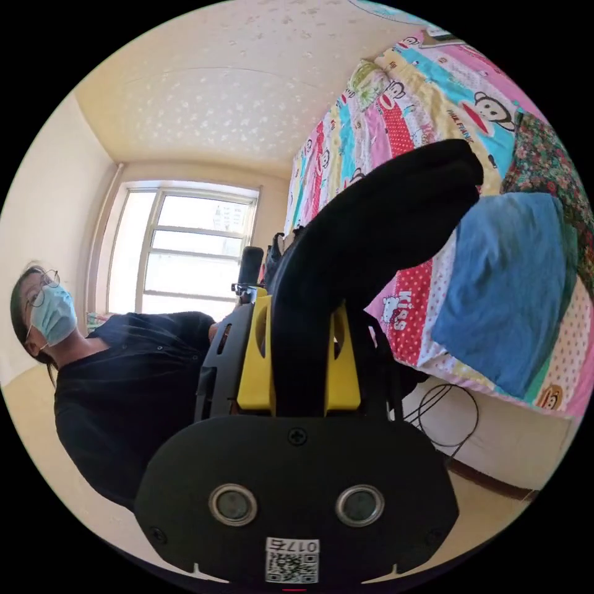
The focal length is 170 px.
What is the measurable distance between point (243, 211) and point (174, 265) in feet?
3.283

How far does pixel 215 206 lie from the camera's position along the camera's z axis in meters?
1.701

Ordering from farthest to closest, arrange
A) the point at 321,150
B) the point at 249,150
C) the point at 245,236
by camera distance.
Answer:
the point at 245,236 > the point at 249,150 > the point at 321,150

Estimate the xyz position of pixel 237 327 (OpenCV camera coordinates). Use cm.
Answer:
(-3.3, 1.3, 9.1)

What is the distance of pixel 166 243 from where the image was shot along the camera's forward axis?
1553 mm

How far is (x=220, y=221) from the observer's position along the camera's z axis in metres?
1.740

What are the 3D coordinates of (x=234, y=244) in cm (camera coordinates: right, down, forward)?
(-70.4, -66.7, 181.2)

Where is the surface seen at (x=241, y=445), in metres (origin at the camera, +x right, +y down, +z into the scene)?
(-0.017, 0.044, 0.041)

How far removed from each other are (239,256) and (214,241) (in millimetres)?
343

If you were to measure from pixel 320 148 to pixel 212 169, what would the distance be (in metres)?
1.334

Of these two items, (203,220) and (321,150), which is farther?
(203,220)

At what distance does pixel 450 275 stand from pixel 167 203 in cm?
248.3

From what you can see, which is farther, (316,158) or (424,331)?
(316,158)

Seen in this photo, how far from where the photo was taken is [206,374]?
68 millimetres

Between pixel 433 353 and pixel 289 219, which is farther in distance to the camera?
pixel 289 219

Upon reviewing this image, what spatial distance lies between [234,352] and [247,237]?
6.290 feet

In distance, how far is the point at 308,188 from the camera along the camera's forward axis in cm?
98.7

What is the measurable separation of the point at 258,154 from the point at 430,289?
1.888 m

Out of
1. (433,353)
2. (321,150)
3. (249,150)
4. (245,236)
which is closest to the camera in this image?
(433,353)

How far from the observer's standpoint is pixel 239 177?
1553mm

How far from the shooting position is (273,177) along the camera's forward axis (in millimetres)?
1659

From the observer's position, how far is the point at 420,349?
31.9 cm

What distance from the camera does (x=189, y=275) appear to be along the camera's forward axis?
5.512 ft
